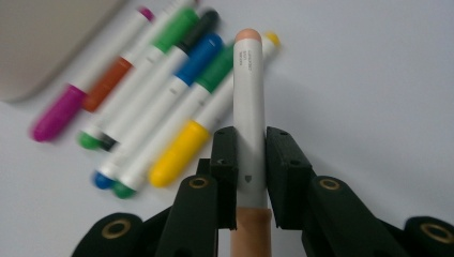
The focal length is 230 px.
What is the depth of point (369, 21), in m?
0.181
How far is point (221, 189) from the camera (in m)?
0.073
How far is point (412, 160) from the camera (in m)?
0.142
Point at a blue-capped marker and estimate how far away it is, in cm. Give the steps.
Position in the image: (209, 46)
Edge pixels: (96, 184), (217, 35)
Apparent size = √((217 - 96)² + (184 - 35)²) = 192 px
True size ≈ 13.5 cm
Depth = focal length · true size / apparent size = 230 · 13.5 / 192 = 16.2 cm
